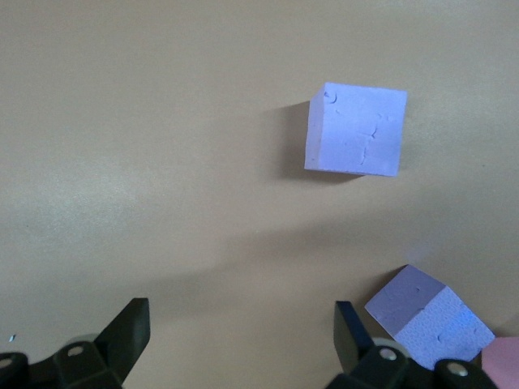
Question: If I drag the purple foam cube at (x=417, y=308) straight toward the pink block at (x=499, y=356), which way does it move in the image, left or right?
Answer: right

Question: If a vertical line swept across the image from right to left, which would it hit last: the purple foam cube at (x=417, y=308) or the pink block at (x=499, y=356)?
Answer: the purple foam cube

Question: Suppose two copies of the purple block at (x=355, y=121) slid sideways at the same speed in opposite directions. Which way, right or left, is the one that exits the photo first going?
Answer: right

Question: If you cropped rows off the bottom of the photo one at a time, which of the pink block at (x=499, y=356) or the purple block at (x=355, y=121) would disappear first?
Answer: the pink block

Question: Using the usual image convention with the origin at the top-left corner, which has a greater row index: the pink block at (x=499, y=356) or the purple block at (x=355, y=121)?
Answer: the pink block

